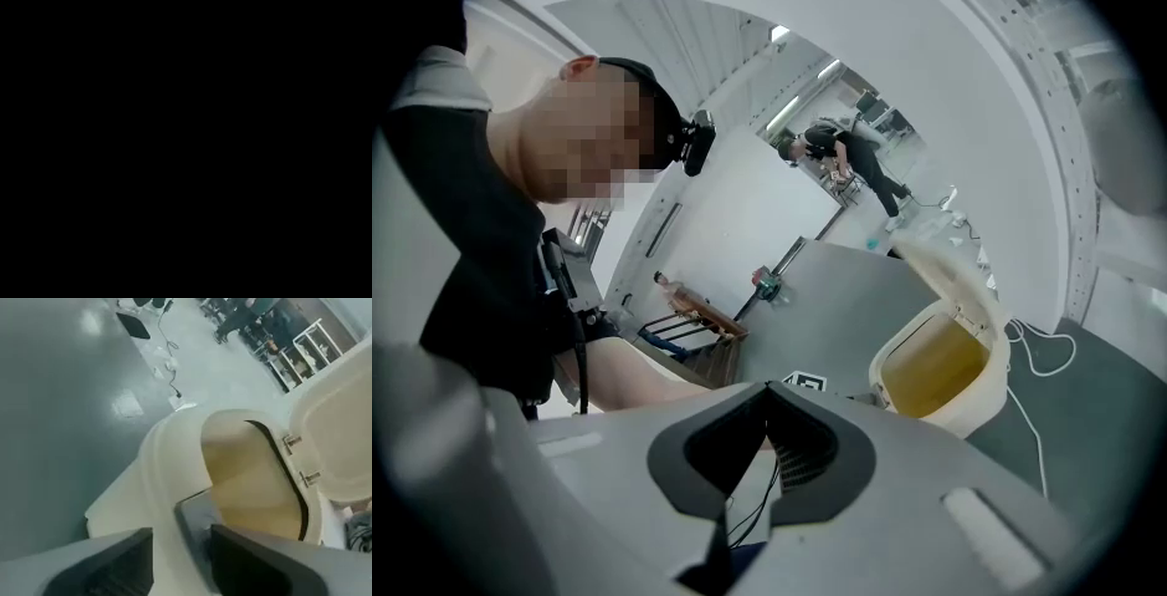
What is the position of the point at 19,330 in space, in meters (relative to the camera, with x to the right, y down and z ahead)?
(-0.566, -0.396, 0.459)

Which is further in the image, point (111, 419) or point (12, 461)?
point (111, 419)

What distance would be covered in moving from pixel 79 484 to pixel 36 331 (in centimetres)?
57.1

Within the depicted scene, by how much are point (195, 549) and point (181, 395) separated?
1401mm

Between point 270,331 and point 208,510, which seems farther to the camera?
point 270,331

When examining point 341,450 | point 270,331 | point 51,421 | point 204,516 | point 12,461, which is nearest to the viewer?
point 204,516

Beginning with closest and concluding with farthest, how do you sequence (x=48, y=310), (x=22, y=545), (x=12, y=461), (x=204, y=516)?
1. (x=204, y=516)
2. (x=22, y=545)
3. (x=12, y=461)
4. (x=48, y=310)

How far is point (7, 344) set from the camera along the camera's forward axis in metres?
0.416

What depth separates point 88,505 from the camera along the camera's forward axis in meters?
0.425

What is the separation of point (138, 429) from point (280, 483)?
0.478m

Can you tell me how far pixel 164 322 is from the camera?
6.401ft

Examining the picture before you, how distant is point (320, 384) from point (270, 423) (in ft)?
0.306

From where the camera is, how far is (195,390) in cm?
166.7

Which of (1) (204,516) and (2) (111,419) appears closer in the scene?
(1) (204,516)

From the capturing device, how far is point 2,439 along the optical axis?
340mm

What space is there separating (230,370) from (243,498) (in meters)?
2.608

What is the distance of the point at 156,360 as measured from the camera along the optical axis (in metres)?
1.449

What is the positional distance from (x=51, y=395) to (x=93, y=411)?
133 mm

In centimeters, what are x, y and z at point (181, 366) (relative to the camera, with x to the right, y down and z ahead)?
(-3.7, -75.1, 169.5)

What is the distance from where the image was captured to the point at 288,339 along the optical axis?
13.667 ft

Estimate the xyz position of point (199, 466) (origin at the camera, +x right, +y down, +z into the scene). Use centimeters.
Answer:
(1.0, 1.4, 13.7)

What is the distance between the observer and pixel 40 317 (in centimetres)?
53.0

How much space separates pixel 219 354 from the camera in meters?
2.601
